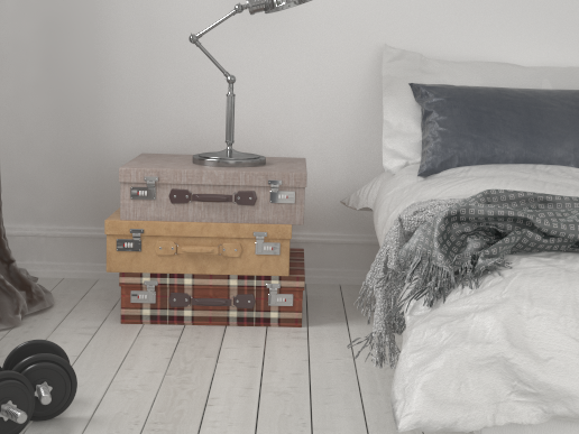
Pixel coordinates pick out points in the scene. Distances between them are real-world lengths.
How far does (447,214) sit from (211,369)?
3.59ft

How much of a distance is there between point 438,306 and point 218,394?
0.85m

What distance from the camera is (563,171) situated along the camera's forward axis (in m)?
3.40

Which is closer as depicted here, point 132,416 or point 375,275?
point 132,416

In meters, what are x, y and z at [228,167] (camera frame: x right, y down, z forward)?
(-0.22, -0.18, 3.55)

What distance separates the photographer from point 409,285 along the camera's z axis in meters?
2.44

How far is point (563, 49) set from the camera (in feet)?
13.4

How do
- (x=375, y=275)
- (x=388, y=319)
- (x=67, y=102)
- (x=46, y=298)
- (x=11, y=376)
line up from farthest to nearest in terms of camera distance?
(x=67, y=102)
(x=46, y=298)
(x=375, y=275)
(x=388, y=319)
(x=11, y=376)

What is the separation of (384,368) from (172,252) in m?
0.88

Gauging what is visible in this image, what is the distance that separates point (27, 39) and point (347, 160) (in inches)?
55.2

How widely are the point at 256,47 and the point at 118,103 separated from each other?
2.02ft

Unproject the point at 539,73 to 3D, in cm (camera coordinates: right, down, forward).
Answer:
(98, -56, 385)

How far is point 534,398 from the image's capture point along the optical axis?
189 cm

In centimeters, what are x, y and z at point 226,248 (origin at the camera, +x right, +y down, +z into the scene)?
(-22, 11, 350)

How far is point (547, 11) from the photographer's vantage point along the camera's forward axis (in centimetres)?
406

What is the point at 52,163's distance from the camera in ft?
13.7

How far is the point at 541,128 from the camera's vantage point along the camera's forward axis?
3.50 meters

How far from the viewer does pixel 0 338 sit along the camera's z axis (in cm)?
336

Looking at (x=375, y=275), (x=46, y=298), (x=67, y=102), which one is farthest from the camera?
(x=67, y=102)

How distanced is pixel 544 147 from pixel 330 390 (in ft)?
4.00

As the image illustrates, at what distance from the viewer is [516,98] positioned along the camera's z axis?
3.61 m

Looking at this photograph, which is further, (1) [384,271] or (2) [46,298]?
(2) [46,298]

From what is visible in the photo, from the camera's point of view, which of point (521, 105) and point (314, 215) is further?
point (314, 215)
